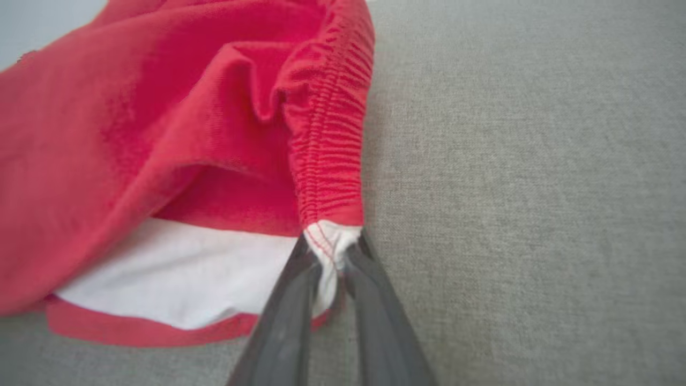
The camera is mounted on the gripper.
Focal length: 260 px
**Estimate how far from the lens the point at (605, 349) is. In centimetres, please.**
7.3 cm

**What is the distance between the camera and the point at (519, 73), in centimetres?**
13.6 cm

**Estimate, in the real 3D scene, the distance from the point at (605, 349) to the point at (617, 117). In centimetres, please.**
9.9 cm

**How much distance separates the camera from the point at (489, 321), in centimetres?**
8.4 cm

**Calculate the distance from the point at (519, 305) to the point at (489, 321). In centimetres, please.**
1.1 cm

**What's the distance to the point at (519, 305) from the camera position, in centimetres?**
8.4 cm

**What's the depth to the point at (617, 117), in centimetres?**
10.9 cm

